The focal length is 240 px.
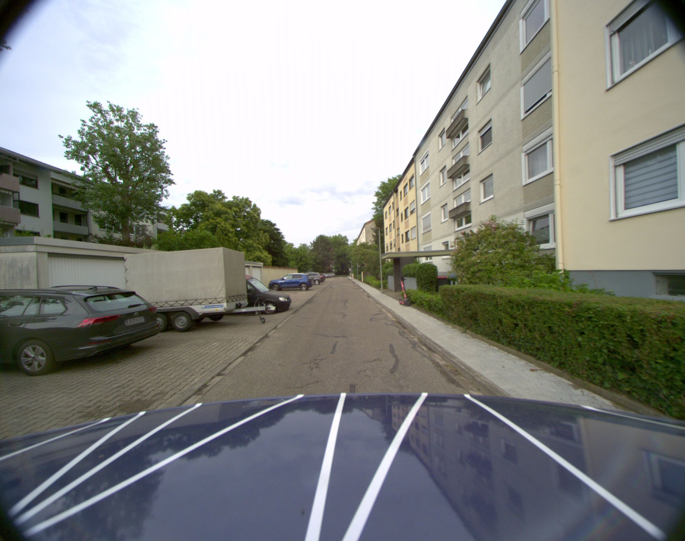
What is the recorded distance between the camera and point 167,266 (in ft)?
23.8

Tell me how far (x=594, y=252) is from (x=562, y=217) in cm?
118

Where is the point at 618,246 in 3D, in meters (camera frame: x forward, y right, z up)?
(4.93, 5.63, 0.56)

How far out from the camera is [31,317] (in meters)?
4.14

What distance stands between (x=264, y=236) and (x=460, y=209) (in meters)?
29.9

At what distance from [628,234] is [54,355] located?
1072 cm

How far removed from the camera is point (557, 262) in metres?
6.38

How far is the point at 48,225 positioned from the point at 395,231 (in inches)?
1501

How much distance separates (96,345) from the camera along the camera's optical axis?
14.0 feet

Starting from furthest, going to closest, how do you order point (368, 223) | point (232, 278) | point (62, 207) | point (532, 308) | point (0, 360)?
1. point (368, 223)
2. point (62, 207)
3. point (232, 278)
4. point (0, 360)
5. point (532, 308)

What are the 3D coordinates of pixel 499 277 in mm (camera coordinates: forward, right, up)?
(7230, 4693, -138)

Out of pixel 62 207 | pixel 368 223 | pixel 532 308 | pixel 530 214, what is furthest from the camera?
pixel 368 223

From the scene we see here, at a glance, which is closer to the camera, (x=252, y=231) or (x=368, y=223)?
(x=252, y=231)

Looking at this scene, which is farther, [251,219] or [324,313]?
[251,219]

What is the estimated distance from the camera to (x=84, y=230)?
27375 millimetres

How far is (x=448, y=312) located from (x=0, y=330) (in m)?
8.75

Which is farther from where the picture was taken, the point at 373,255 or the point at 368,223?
the point at 368,223

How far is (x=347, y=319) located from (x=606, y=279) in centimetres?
674

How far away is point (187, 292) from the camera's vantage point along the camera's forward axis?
23.7 ft

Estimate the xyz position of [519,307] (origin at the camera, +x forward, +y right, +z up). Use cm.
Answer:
(374, 273, -53)

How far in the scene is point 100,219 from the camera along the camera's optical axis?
24.3 m

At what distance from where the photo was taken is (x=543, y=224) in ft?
37.0

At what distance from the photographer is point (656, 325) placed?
2.35 metres
